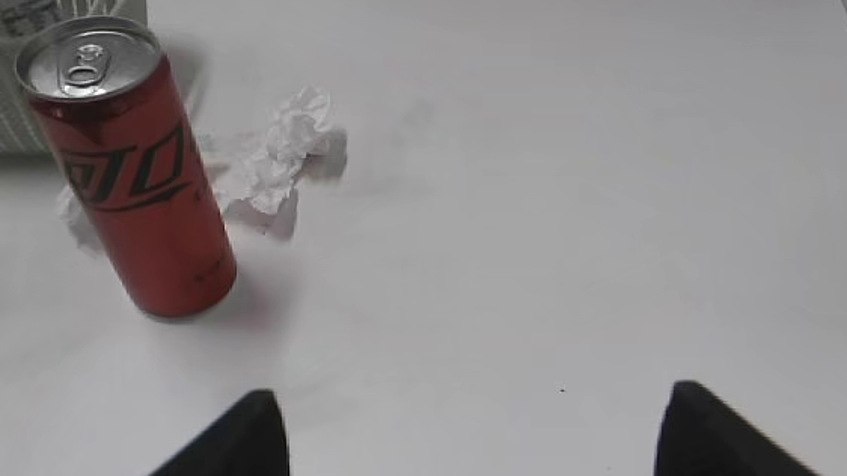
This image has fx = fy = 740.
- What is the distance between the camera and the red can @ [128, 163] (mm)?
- Close to 302 mm.
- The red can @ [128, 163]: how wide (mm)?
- Around 55 mm, I'd say.
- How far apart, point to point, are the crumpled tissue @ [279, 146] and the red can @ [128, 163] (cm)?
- 14.9 cm or so.
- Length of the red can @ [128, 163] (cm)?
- Roughly 14.5 cm.
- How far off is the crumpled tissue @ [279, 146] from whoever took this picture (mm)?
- 445 mm, roughly.
